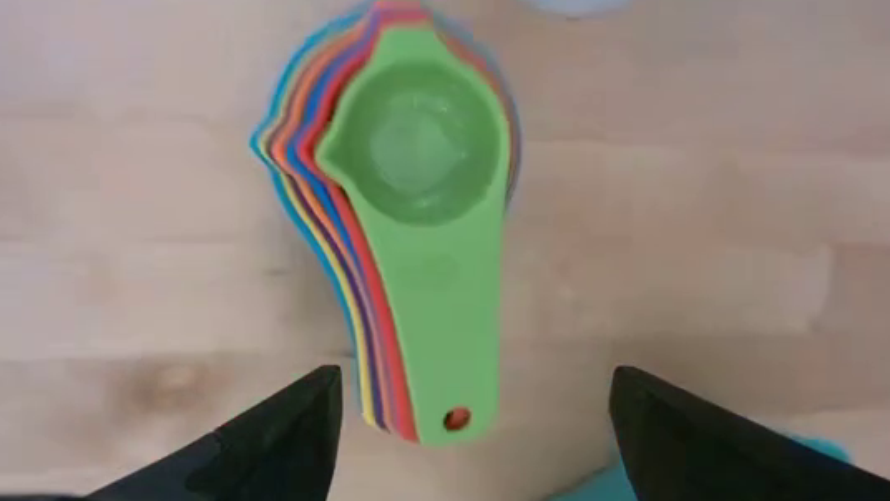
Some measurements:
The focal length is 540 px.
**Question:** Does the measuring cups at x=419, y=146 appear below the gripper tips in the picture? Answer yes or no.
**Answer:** no

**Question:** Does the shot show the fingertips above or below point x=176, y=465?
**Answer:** above

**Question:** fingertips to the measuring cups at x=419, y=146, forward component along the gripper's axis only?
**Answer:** 7.3 cm

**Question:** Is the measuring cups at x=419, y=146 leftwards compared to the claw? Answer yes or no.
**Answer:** yes

